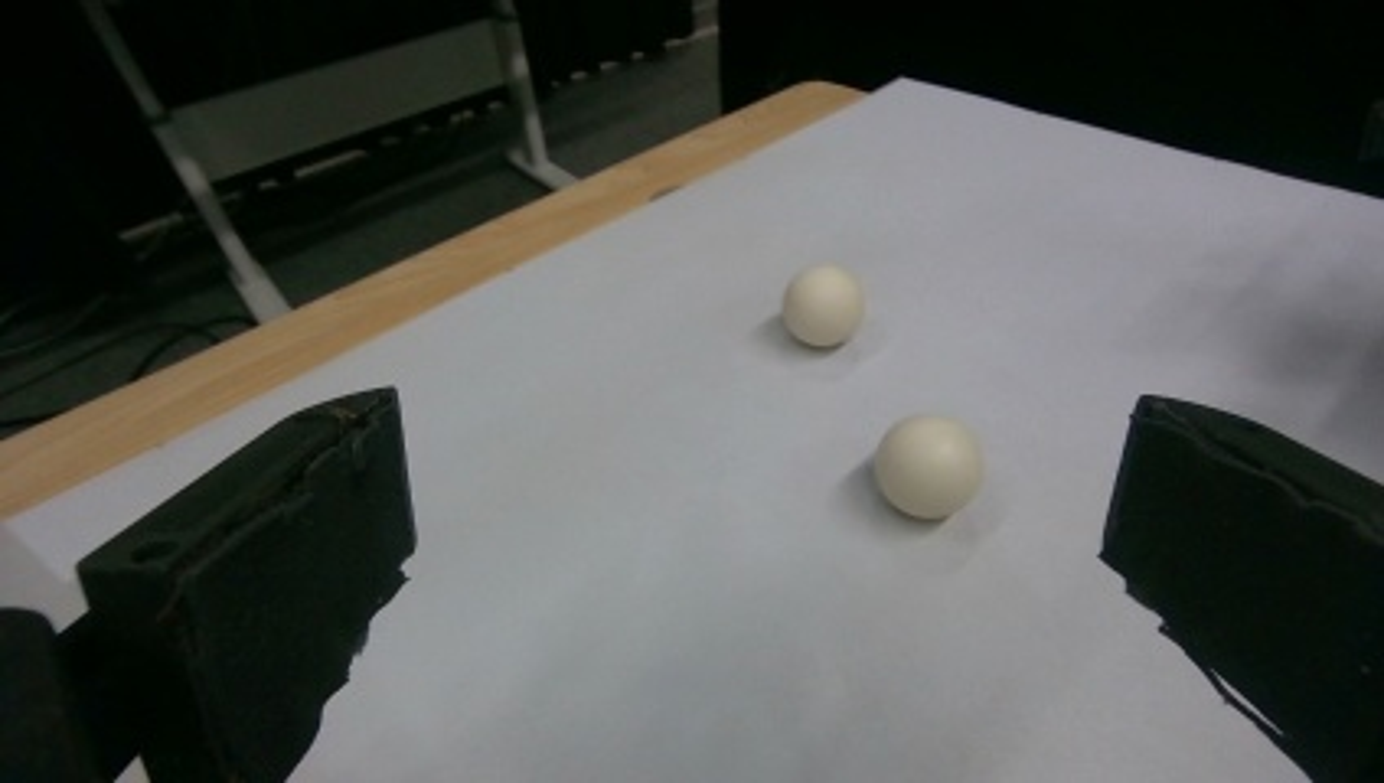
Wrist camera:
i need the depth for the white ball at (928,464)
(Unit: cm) 25.8 cm
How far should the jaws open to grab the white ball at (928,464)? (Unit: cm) 3.7 cm
